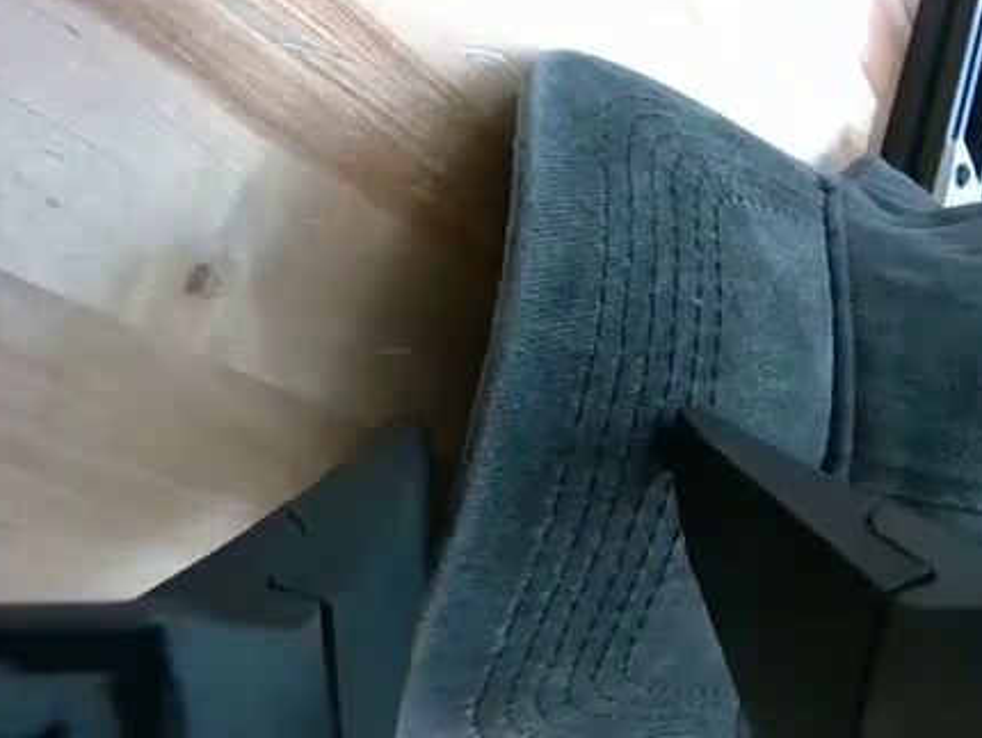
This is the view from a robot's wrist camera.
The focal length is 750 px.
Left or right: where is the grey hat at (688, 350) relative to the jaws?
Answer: My answer: right.
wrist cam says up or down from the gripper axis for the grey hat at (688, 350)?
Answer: Move the hand up.
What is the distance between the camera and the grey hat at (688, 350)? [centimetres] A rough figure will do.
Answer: Close to 11 cm.
